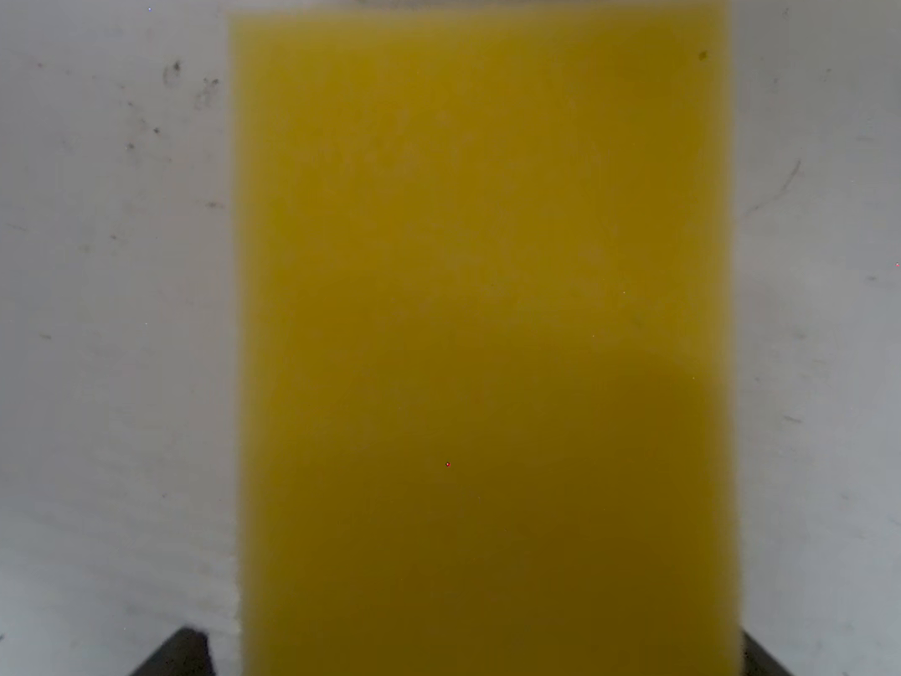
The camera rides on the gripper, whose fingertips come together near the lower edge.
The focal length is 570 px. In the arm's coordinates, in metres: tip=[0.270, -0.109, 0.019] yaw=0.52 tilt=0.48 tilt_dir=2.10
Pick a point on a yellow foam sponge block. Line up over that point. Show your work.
Yellow foam sponge block: at (487, 547)
Going straight down, the gripper lands at: (449, 658)
Gap right in the picture ≈ 0.005 m
Gap up in the picture ≈ 0.023 m
Picture right, in the arm's axes = (cos(yaw), sin(yaw)) = (cos(0.52), sin(0.52)) = (0.868, 0.497)
Picture up, in the arm's axes = (-sin(yaw), cos(yaw)) = (-0.497, 0.868)
Move = gap right · picture right + gap up · picture up = 0.005 · (0.868, 0.497) + 0.023 · (-0.497, 0.868) = (-0.007, 0.022) m
Goal = tip + move = (0.270, -0.109) + (-0.007, 0.022) = (0.263, -0.087) m
Distance to move = √((-0.007)² + 0.022²) = 0.023 m
Lined up before the move (within 0.02 m)? 0.023 ≥ 0.02, so no
